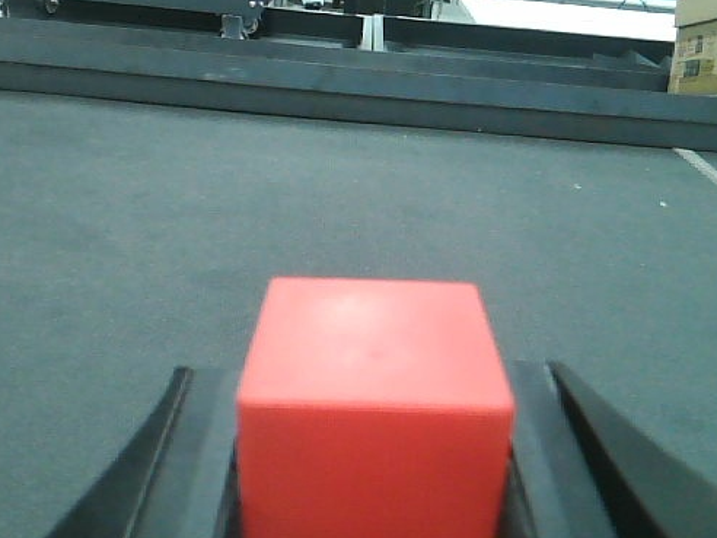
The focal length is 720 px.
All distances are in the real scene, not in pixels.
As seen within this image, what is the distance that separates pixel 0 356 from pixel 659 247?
595mm

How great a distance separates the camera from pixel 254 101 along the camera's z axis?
39.15 inches

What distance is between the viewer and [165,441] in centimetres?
9.3

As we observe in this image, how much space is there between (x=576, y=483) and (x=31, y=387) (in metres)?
0.46

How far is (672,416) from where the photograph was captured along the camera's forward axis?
50.1 cm

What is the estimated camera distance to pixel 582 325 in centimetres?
59.1

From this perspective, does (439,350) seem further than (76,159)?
No

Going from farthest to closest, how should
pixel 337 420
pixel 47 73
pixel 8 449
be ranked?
pixel 47 73 → pixel 8 449 → pixel 337 420

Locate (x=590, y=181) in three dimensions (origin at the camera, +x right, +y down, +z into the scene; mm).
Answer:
(282, -106, 873)

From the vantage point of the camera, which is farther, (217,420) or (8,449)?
(8,449)

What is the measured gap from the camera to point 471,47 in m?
1.83

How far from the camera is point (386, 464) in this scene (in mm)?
88

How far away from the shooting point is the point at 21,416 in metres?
0.45

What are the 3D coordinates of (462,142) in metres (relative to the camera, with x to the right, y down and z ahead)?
(0.141, -0.171, 0.965)

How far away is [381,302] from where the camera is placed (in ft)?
0.34

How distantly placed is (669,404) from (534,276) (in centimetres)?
17.9

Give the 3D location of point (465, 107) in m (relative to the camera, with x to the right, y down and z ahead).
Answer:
(0.148, -0.224, 0.987)

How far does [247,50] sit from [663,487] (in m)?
1.09

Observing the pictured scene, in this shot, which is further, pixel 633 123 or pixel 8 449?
pixel 633 123

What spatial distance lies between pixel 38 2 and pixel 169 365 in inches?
59.71

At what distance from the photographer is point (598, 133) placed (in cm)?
99.8

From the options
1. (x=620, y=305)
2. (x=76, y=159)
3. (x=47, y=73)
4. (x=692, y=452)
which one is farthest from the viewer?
(x=47, y=73)

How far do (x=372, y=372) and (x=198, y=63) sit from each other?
959mm
